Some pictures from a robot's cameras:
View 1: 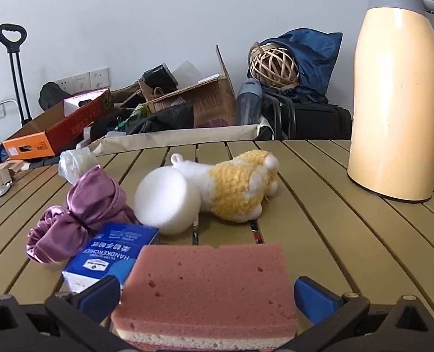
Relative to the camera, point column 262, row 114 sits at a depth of 711 mm.
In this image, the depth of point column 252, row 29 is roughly 993 mm.
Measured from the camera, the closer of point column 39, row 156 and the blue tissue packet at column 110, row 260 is the blue tissue packet at column 110, row 260.
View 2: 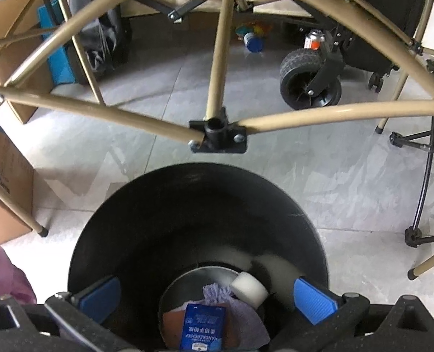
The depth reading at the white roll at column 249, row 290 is 382 mm.
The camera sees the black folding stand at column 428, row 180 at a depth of 461 mm.
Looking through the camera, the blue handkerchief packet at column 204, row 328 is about 310 mm away.
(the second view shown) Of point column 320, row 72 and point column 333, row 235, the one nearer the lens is point column 333, row 235.
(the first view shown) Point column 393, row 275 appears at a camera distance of 174 mm.
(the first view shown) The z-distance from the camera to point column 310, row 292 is 108 mm.
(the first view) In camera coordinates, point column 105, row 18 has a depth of 933 mm.
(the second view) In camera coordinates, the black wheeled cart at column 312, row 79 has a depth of 635 mm.
